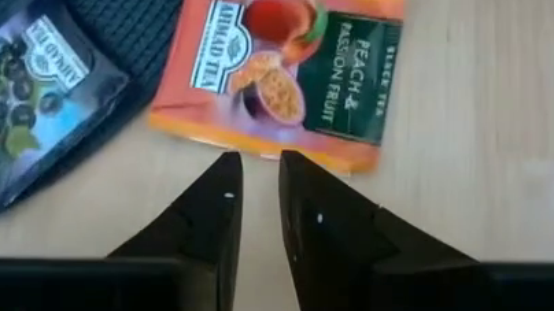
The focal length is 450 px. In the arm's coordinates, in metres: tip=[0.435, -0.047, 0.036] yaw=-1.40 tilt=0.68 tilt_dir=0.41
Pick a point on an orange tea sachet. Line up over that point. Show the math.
Orange tea sachet: at (279, 77)
Spot straight below the gripper: (275, 190)
Gap right in the picture ≈ 0.003 m
Gap up in the picture ≈ 0.037 m
Picture right, in the arm's axes = (cos(yaw), sin(yaw)) = (cos(-1.40), sin(-1.40)) = (0.170, -0.985)
Picture up, in the arm's axes = (-sin(yaw), cos(yaw)) = (0.985, 0.170)
Move = gap right × picture right + gap up × picture up = 0.003 × (0.170, -0.985) + 0.037 × (0.985, 0.170) = (0.037, 0.003) m
Target = tip + move = (0.435, -0.047) + (0.037, 0.003) = (0.472, -0.044) m
Length of the move = √(0.037² + 0.003²) = 0.037 m
Lined up before moving (within 0.02 m)? 0.037 ≥ 0.02, so no
